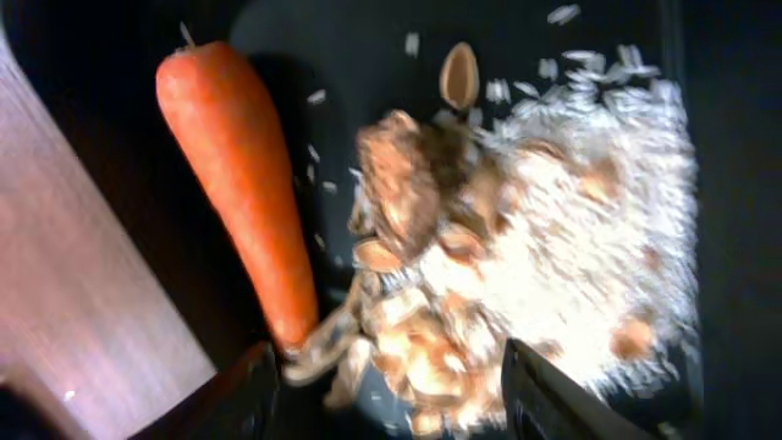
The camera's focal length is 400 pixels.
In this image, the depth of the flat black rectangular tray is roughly 13.7 centimeters.
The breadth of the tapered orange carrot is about 2.9 centimeters.
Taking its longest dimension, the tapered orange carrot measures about 10.2 centimeters.
